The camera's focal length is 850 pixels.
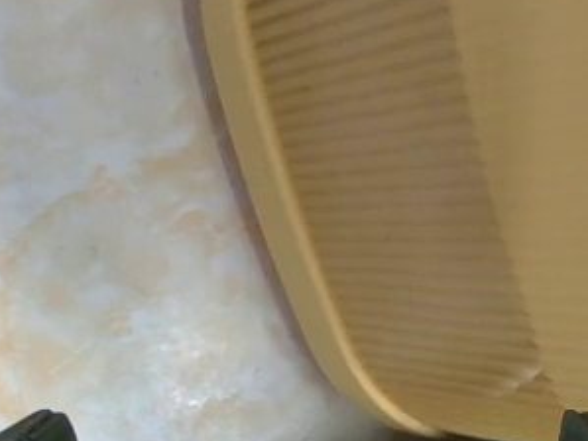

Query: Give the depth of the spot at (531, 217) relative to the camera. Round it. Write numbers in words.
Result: twenty centimetres
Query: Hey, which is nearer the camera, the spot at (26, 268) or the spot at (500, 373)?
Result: the spot at (500, 373)
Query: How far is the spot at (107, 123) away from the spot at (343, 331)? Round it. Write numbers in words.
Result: eleven centimetres
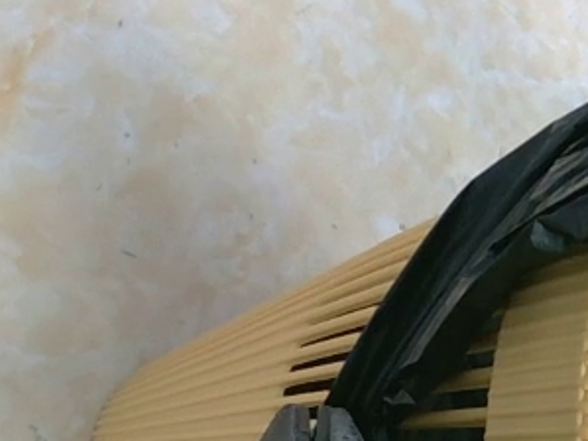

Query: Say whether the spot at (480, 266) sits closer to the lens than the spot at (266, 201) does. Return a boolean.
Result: true
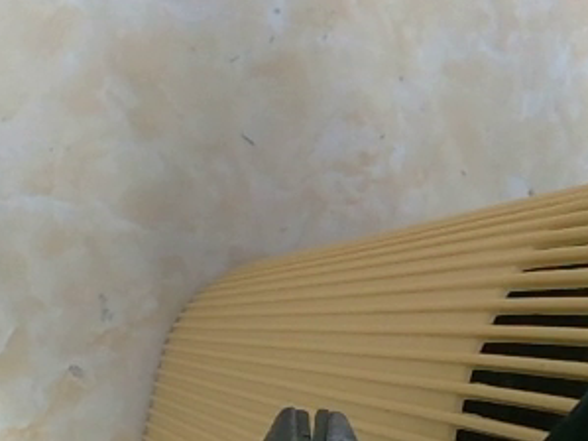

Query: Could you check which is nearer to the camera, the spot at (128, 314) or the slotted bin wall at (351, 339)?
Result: the slotted bin wall at (351, 339)
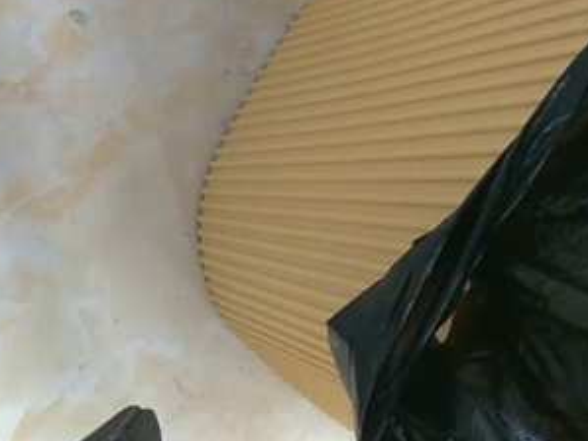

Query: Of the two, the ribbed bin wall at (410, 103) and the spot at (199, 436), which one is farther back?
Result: the spot at (199, 436)
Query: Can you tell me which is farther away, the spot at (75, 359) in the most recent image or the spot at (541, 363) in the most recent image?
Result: the spot at (75, 359) in the most recent image
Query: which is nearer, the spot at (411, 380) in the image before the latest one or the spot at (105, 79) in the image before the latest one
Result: the spot at (411, 380) in the image before the latest one
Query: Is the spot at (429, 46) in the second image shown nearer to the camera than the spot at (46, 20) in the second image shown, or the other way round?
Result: the spot at (46, 20) in the second image shown
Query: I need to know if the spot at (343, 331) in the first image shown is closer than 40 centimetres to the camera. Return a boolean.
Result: true
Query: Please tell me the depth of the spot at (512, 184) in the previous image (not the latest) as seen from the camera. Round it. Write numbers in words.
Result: forty-three centimetres
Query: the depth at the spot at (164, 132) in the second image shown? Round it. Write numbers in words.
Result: forty-two centimetres
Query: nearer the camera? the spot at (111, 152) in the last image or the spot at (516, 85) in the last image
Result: the spot at (516, 85) in the last image
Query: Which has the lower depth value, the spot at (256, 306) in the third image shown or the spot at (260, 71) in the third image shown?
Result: the spot at (256, 306) in the third image shown
